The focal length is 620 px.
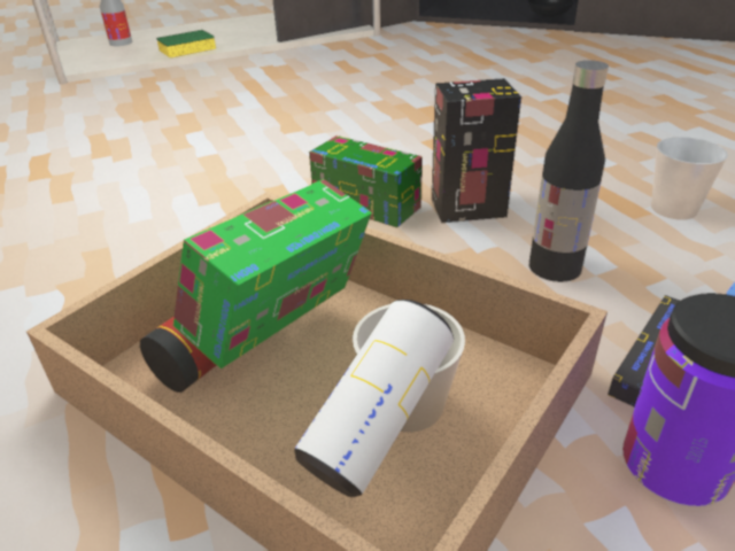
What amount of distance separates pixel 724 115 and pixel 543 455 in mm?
847

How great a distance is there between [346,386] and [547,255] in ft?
1.152

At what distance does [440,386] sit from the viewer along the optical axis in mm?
483

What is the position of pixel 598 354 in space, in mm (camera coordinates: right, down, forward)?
(223, 76, 593)

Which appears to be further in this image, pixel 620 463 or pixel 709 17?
pixel 709 17

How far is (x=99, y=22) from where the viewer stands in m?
1.737

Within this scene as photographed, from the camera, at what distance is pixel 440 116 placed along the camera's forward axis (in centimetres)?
74.3

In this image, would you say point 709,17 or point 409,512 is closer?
point 409,512

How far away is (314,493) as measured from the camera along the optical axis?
1.553ft

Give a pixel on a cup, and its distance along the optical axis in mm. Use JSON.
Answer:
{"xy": [683, 178], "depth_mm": 748}

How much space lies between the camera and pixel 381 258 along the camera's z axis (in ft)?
2.122

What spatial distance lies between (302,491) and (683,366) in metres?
0.287

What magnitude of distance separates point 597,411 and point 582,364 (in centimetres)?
5.5

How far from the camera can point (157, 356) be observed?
54.5 cm

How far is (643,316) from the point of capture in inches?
25.04

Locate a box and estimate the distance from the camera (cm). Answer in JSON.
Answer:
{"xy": [371, 177], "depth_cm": 77.1}

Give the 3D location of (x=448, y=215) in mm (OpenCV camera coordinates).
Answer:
(104, -77, 791)

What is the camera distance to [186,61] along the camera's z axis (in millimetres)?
1388

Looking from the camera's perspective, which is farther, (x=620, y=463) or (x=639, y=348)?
(x=639, y=348)
